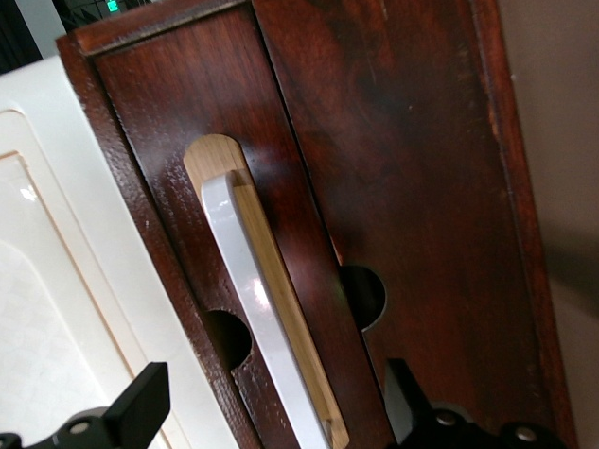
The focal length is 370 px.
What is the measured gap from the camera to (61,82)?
0.178m

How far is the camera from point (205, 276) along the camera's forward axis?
202 mm

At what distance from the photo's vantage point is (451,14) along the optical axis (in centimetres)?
17.4

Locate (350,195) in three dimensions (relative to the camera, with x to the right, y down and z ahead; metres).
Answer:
(0.027, -0.015, 0.192)

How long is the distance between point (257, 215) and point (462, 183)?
109 millimetres

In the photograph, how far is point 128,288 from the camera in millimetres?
203

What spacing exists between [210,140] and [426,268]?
0.439 ft

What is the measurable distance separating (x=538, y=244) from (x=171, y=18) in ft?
0.730

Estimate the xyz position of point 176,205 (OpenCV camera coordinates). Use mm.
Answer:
(-64, -10, 193)

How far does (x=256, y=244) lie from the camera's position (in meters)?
0.193

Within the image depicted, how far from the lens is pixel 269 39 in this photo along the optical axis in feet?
0.568

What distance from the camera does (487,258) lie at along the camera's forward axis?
203 millimetres

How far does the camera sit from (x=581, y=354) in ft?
0.660

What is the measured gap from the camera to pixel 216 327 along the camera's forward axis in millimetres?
212

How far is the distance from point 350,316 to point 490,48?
15.5 cm

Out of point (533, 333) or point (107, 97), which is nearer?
point (107, 97)

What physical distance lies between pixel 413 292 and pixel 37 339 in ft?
0.708

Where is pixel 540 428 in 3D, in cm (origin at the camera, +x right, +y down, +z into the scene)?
(6.3, 5.4, 9.5)

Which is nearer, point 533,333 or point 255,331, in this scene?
point 255,331

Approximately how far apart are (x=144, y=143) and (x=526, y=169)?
7.83 inches

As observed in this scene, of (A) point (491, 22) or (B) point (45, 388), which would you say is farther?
(B) point (45, 388)
